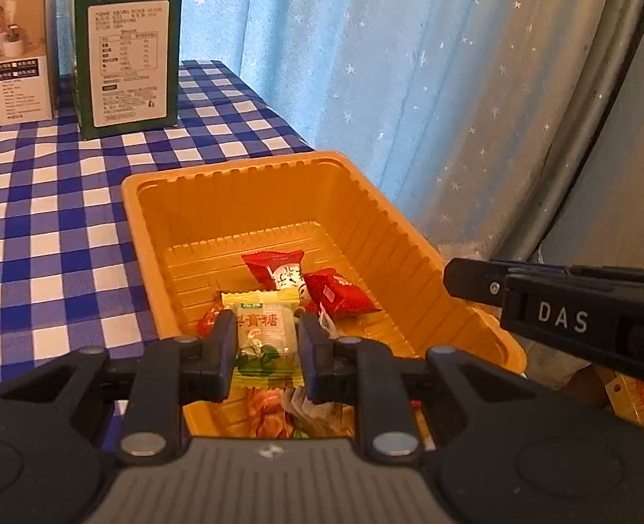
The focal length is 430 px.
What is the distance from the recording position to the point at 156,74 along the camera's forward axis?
1.477 ft

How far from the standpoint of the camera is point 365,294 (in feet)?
1.137

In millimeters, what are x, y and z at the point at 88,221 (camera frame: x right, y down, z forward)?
(-219, -35, 363)

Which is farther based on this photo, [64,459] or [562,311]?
[562,311]

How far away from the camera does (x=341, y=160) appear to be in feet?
1.346

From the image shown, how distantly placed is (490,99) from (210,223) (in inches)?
36.93

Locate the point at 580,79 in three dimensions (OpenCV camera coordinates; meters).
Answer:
(0.704, -0.452, 0.921)

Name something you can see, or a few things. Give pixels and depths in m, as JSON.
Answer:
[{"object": "green box", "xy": [127, 48], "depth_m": 0.407}, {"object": "yellow-green candy packet", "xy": [264, 333], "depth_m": 0.144}, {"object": "white box", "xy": [2, 54], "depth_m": 0.383}, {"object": "orange tray", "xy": [224, 190], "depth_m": 0.367}]

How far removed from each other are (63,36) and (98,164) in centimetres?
25.9

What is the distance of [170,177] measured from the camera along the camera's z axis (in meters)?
0.336

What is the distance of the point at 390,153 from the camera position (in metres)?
1.020

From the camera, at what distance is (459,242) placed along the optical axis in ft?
4.315

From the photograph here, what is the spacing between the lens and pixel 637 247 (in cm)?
88.3

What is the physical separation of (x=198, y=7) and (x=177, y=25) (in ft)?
0.970

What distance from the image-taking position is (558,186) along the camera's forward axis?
1.098 m

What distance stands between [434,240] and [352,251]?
1.004m

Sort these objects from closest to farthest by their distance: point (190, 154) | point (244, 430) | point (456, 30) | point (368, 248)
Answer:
point (244, 430), point (368, 248), point (190, 154), point (456, 30)

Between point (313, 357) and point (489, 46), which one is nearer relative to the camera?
point (313, 357)
